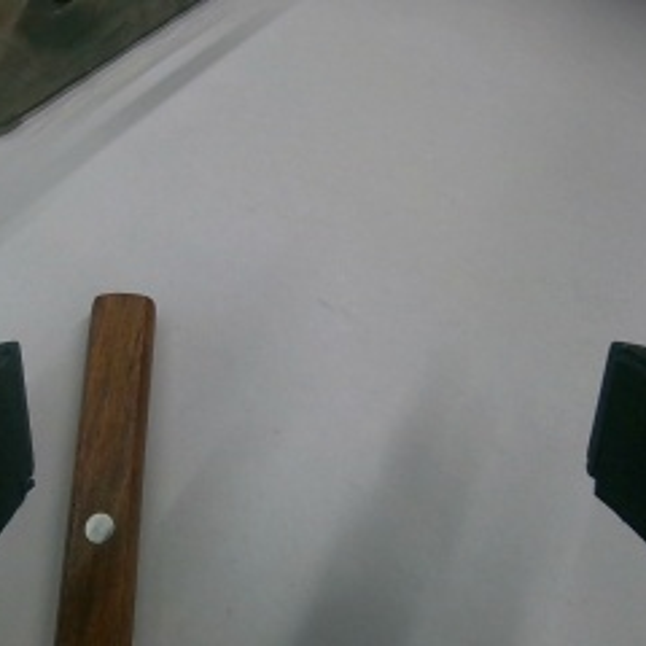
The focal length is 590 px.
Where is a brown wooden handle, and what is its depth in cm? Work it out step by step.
Pixel: (98, 571)
Opposite edges: (76, 468), (141, 473)
Apparent size = sqrt((141 - 76)^2 + (473 - 468)^2) = 65 px
True size: about 1.3 cm
Distance from the camera = focal length * true size / apparent size = 590 * 1.3 / 65 = 11.8 cm
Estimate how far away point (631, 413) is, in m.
0.076
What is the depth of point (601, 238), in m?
0.190
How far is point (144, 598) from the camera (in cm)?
11.6
